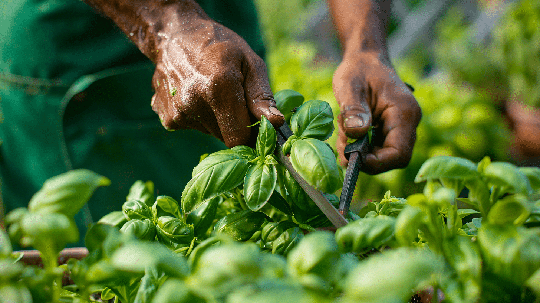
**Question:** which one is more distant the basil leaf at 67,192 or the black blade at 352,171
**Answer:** the black blade

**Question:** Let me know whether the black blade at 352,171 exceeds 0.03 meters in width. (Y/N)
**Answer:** N

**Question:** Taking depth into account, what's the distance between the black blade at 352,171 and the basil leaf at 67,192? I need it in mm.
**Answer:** around 282 millimeters

